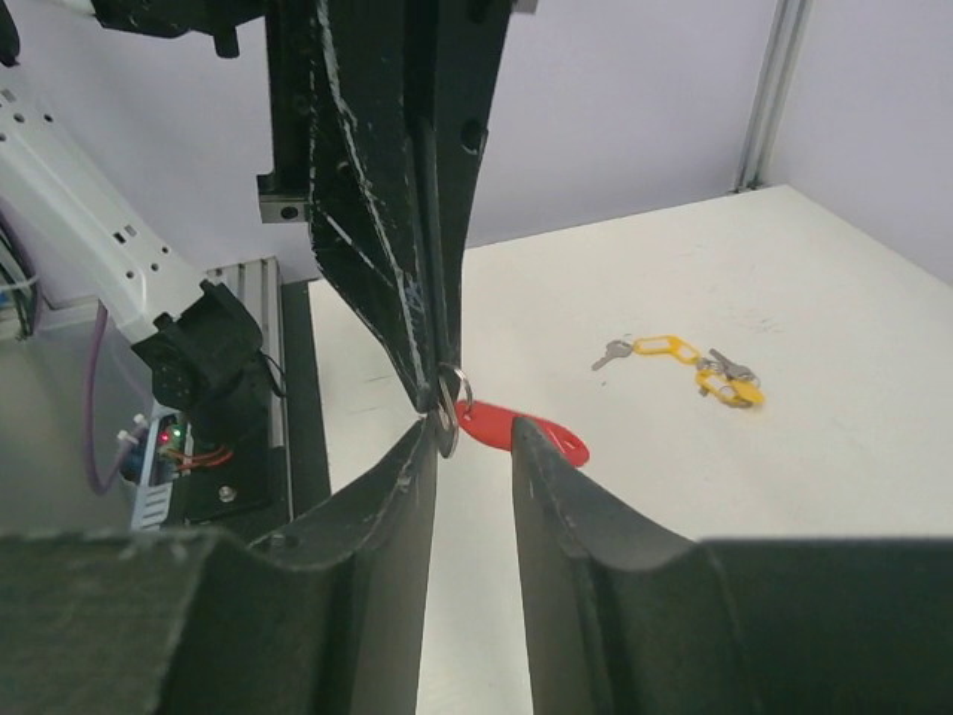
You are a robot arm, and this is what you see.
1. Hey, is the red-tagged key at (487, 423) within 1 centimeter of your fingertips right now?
No.
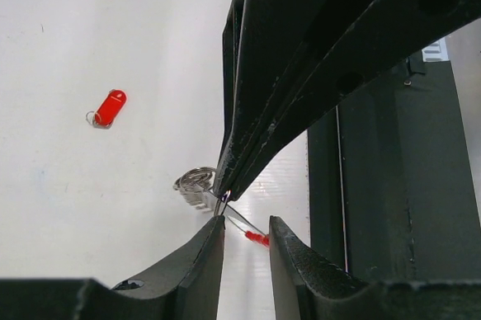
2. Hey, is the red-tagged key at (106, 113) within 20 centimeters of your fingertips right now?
No.
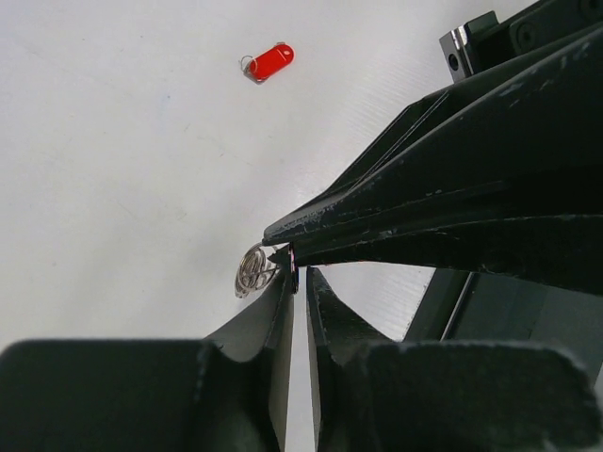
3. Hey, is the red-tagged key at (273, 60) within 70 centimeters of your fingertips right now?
Yes.
